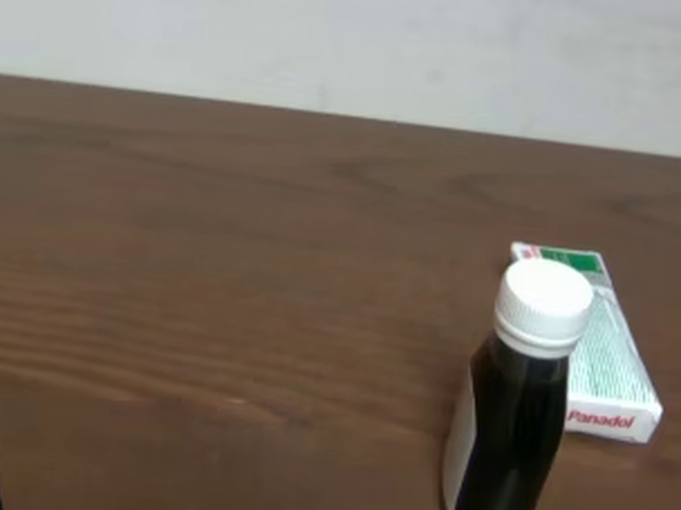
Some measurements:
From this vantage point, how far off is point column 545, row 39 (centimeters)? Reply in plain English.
The estimated depth of point column 545, row 39 from the camera is 56.3 centimeters.
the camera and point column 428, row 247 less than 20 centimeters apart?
No.
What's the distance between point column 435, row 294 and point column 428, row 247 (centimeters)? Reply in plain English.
Taking depth into account, point column 435, row 294 and point column 428, row 247 are 4.9 centimeters apart.
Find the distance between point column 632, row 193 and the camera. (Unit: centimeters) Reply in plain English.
In this image, the depth of point column 632, row 193 is roughly 54.9 centimeters.
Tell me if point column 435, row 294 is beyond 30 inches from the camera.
No.
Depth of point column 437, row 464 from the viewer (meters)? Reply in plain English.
The depth of point column 437, row 464 is 0.315 meters.
